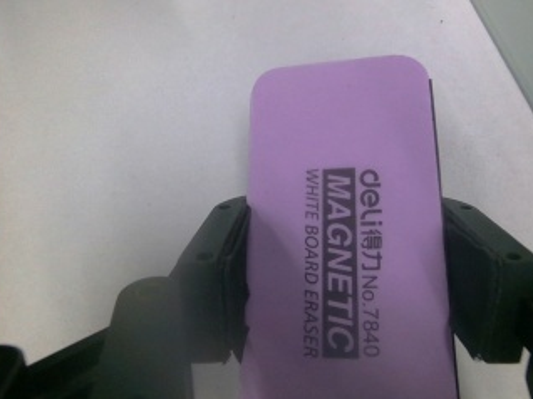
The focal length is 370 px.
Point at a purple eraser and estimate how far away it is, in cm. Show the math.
Location: (349, 339)
Edges: (250, 229), (441, 229)
Apparent size = 441 - 250 = 191 px
Real size ≈ 4.1 cm
Distance = focal length · real size / apparent size = 370 · 4.1 / 191 = 7.9 cm
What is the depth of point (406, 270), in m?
0.074
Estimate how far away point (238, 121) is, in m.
0.140
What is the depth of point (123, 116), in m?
0.143
